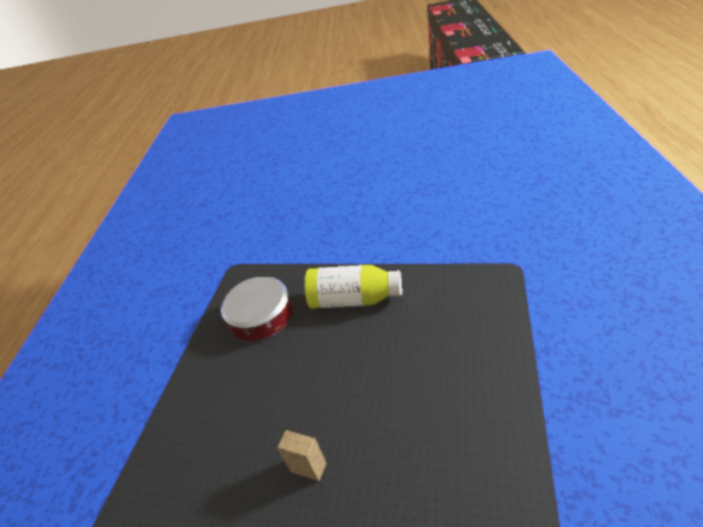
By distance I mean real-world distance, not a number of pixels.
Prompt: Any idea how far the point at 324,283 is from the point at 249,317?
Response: approx. 99 mm

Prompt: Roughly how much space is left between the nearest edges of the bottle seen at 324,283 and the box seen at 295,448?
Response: approx. 179 mm

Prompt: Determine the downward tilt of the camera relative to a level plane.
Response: approx. 42°

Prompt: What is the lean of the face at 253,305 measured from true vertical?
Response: approx. 90°

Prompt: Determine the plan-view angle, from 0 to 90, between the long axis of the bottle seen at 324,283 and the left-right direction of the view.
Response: approx. 4°

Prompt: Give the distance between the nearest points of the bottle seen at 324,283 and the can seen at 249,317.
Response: approx. 25 mm

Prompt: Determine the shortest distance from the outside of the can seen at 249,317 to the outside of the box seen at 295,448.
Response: approx. 156 mm

